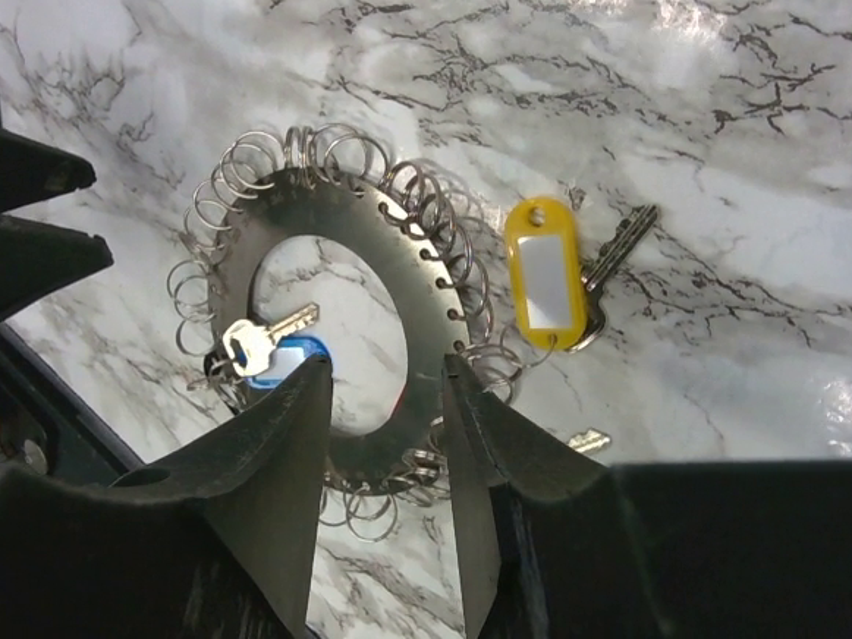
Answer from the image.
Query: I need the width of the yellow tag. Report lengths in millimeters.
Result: Roughly 22 mm.
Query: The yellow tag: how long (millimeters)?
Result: Roughly 48 mm.
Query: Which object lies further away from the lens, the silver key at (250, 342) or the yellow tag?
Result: The silver key.
